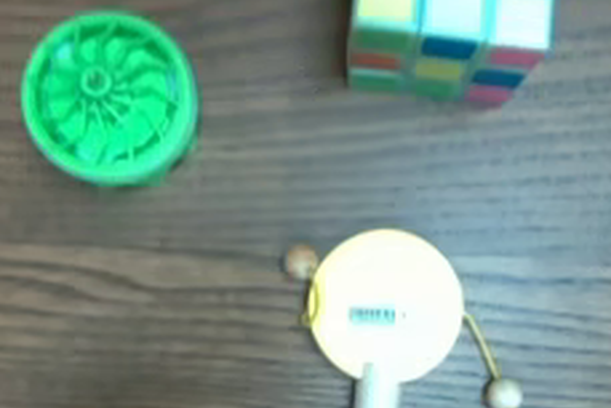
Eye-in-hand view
Is the green toy wider than 10 centimeters across? Answer in JSON.

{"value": false}

Which way should someone move the green toy so it appears centred left-to-right in the photo, with the camera unchanged? Answer in JSON.

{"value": "right"}

